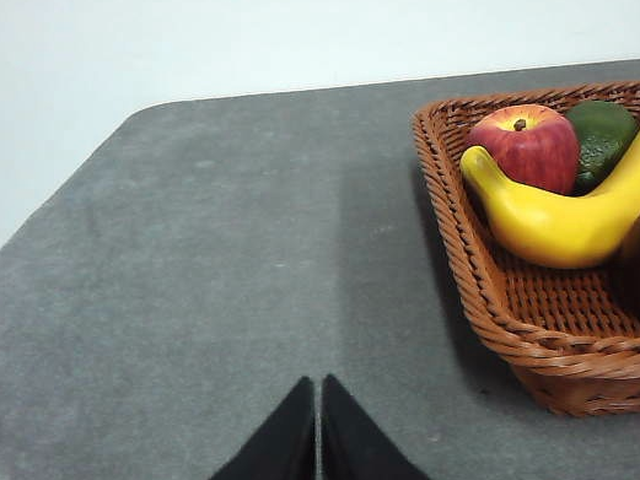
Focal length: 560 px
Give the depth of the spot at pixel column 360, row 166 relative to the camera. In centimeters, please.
50.1 cm.
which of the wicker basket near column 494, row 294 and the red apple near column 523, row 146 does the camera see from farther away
The red apple.
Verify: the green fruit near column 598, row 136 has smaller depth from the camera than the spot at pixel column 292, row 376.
No.
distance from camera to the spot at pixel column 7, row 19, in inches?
26.5 in.
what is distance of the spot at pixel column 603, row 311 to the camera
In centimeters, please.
29.2 cm.
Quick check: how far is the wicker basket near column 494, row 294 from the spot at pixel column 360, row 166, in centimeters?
29.0 cm.
